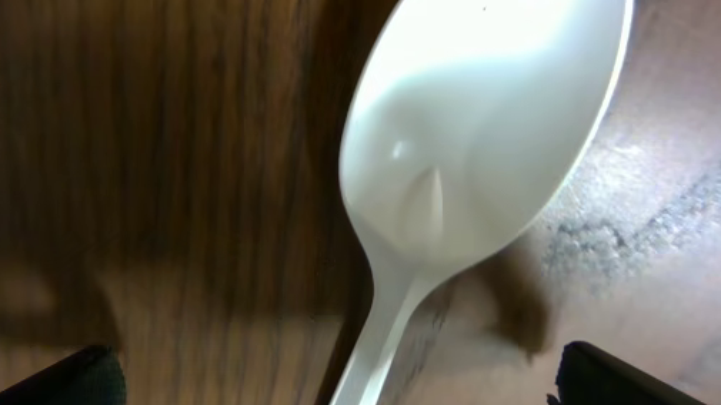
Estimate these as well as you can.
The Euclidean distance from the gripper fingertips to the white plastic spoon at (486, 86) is 0.064 meters.
